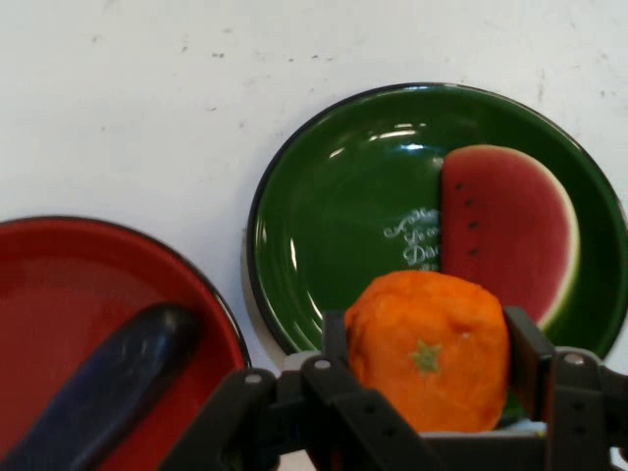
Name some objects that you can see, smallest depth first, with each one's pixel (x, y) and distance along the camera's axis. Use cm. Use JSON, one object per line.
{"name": "dark purple eggplant", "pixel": [122, 380], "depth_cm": 30.5}
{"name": "red watermelon slice", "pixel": [509, 229], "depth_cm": 34.3}
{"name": "red plate", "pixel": [67, 284], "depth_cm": 36.4}
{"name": "green plate", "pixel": [351, 199], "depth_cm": 39.3}

